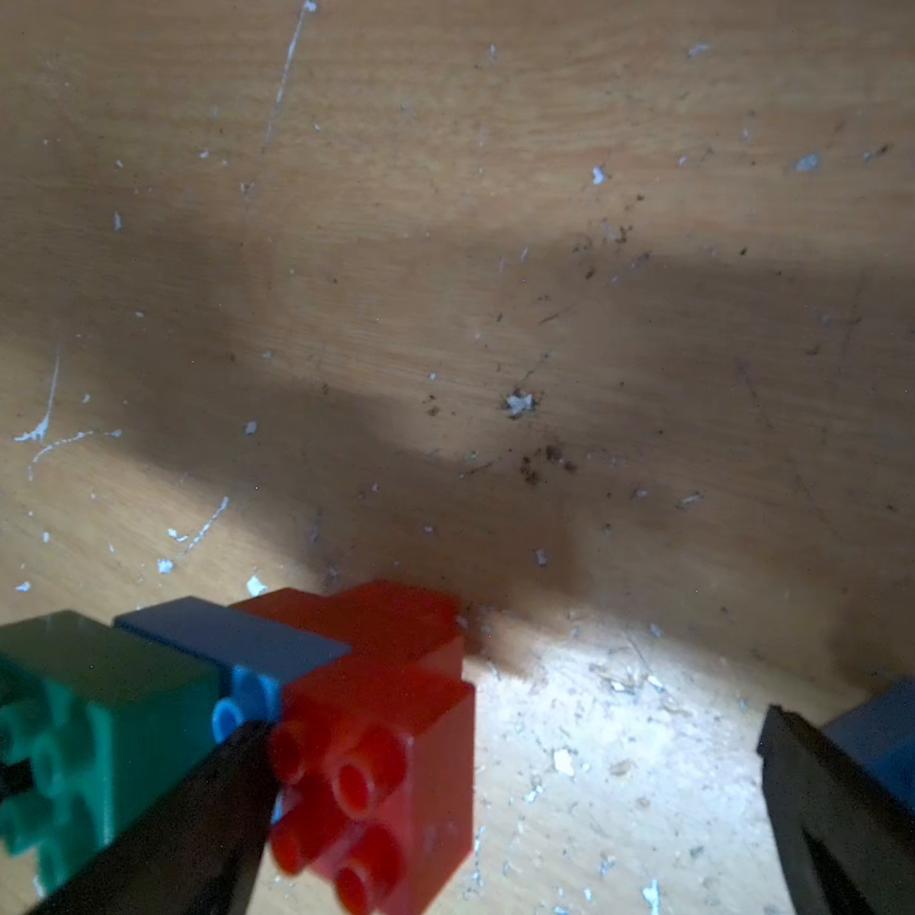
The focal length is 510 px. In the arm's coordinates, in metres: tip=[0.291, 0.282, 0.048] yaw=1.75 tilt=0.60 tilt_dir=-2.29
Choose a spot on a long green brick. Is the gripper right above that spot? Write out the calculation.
Long green brick: at (95, 703)
Going straight down, the gripper lands at: (571, 662)
Offset right in the image ~ -0.059 m
Offset up in the image ~ 0.012 m, ignoring height (the point only appears below the landing spot because of the viewpoint)
Image right, in the arm's axes = (cos(yaw), sin(yaw)) = (cos(1.75), sin(1.75)) = (-0.178, 0.984)
Image up, in the arm's axes = (-sin(yaw), cos(yaw)) = (-0.984, -0.178)
Move = offset right * image right + offset up * image up = -0.059 * (-0.178, 0.984) + 0.012 * (-0.984, -0.178) = (-0.001, -0.060) m
New position = tip + move = (0.291, 0.282) + (-0.001, -0.060) = (0.290, 0.222) m
Length of the move = sqrt((-0.001)**2 + (-0.060)**2) = 0.060 m
Lined up (within 0.02 m)? 0.060 >= 0.02, so no
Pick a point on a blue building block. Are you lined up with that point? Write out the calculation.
Blue building block: at (898, 735)
Going straight down, the gripper lands at: (571, 662)
Offset right in the image ~ 0.065 m
Offset up in the image ~ 0.002 m
Image right, in the arm's axes = (cos(yaw), sin(yaw)) = (cos(1.75), sin(1.75)) = (-0.178, 0.984)
Image up, in the arm's axes = (-sin(yaw), cos(yaw)) = (-0.984, -0.178)
Move = offset right * image right + offset up * image up = 0.065 * (-0.178, 0.984) + 0.002 * (-0.984, -0.178) = (-0.014, 0.064) m
New position = tip + move = (0.291, 0.282) + (-0.014, 0.064) = (0.277, 0.346) m
Length of the move = sqrt((-0.014)**2 + 0.064**2) = 0.066 m
Lined up (within 0.02 m)? 0.066 >= 0.02, so no
